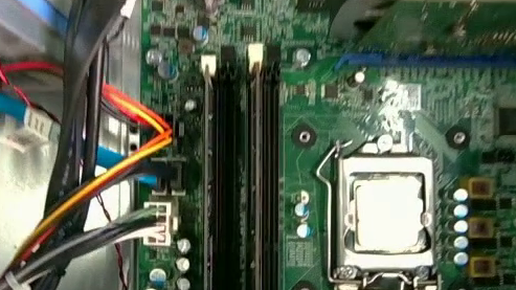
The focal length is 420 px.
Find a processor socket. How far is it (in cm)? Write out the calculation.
Location: (382, 238)
Opposite edges: (336, 220), (433, 220)
Apparent span = 433 - 336 = 97 px
True span ~ 4.6 cm
Distance = focal length * true span / apparent span = 420 * 4.6 / 97 = 19.9 cm
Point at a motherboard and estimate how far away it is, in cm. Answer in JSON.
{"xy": [321, 89], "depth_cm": 20.1}
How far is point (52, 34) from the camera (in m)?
0.148
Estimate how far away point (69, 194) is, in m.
0.151
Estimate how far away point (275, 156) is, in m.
0.194
